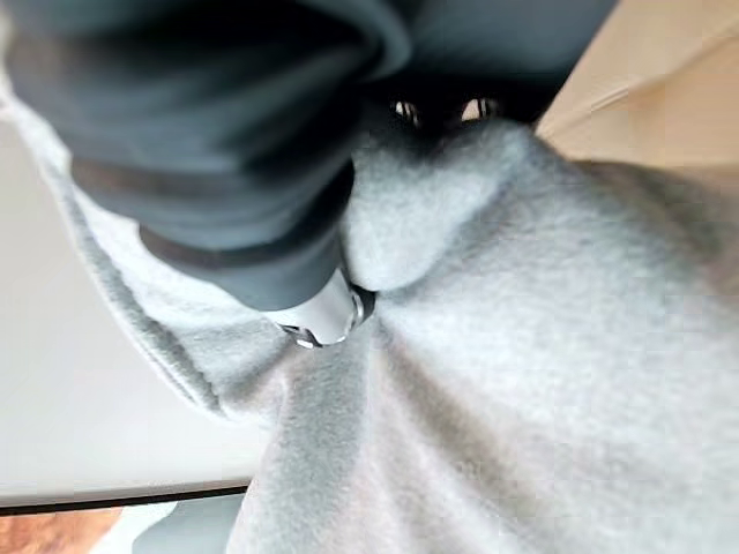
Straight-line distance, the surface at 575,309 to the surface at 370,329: 5 centimeters.
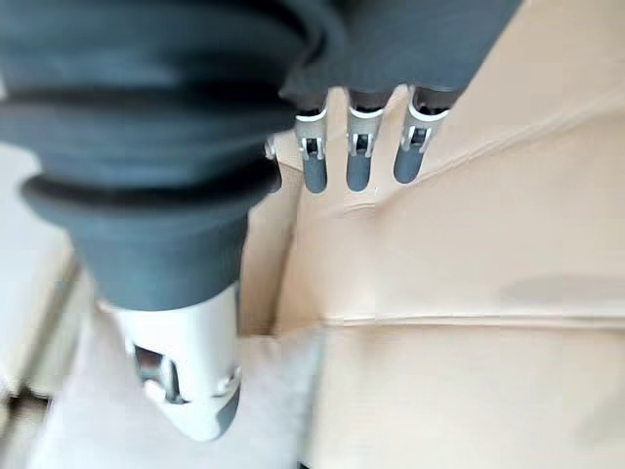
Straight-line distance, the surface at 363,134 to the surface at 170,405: 14 centimeters.
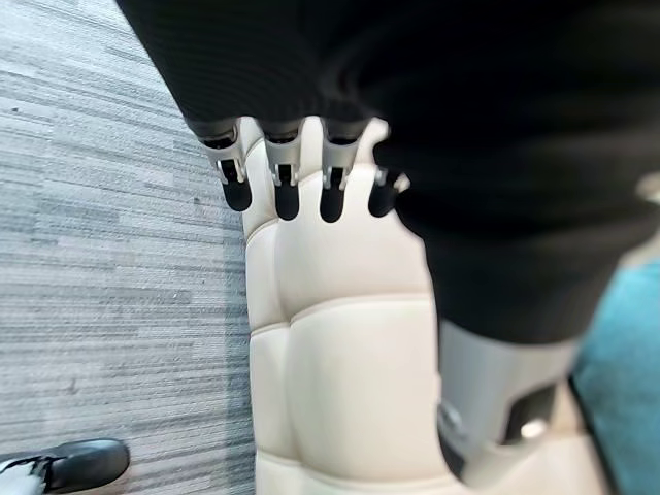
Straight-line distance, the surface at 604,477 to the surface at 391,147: 58 centimeters.
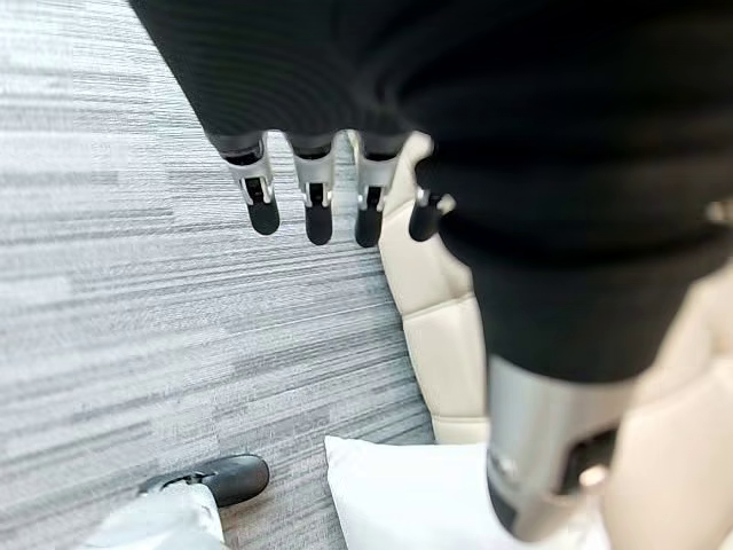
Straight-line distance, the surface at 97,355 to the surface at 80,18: 63 centimeters.
